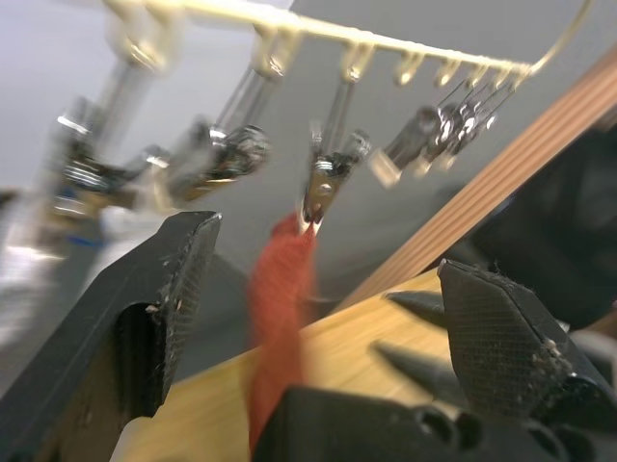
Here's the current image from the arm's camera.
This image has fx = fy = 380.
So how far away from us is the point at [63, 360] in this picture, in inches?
2.3 inches

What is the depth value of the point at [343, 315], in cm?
39.5 centimeters

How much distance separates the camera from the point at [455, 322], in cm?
9.9 centimeters

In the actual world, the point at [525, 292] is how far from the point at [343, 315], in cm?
32.1 centimeters

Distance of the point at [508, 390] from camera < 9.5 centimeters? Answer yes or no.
yes

